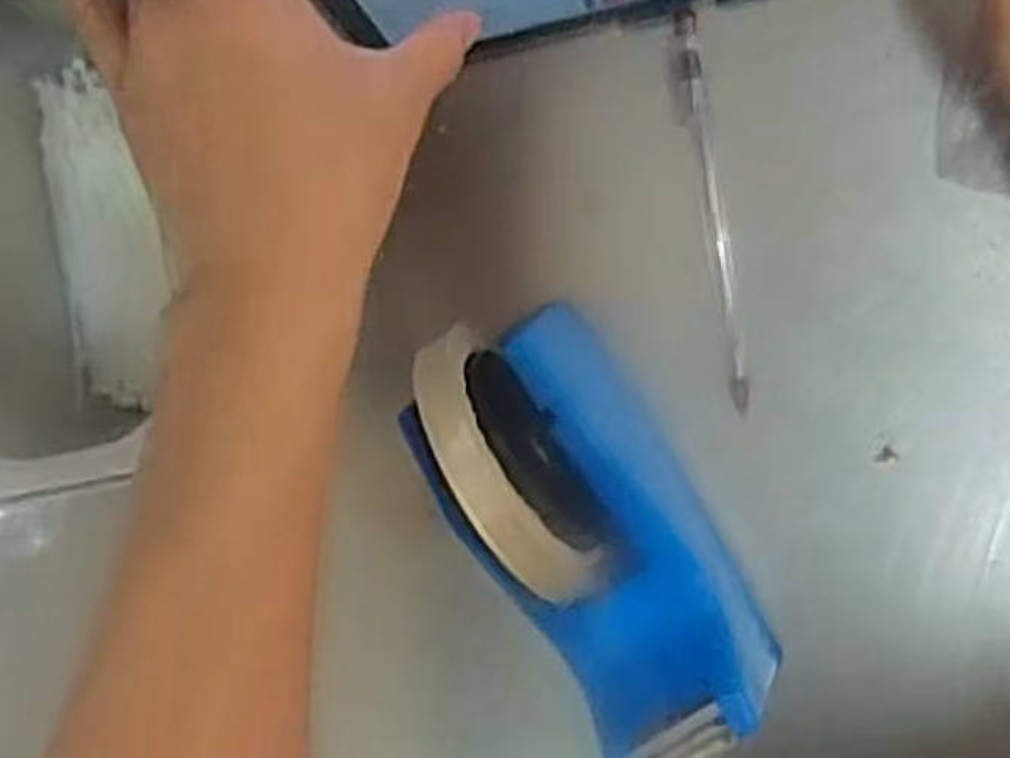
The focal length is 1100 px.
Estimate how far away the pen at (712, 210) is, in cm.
41.7
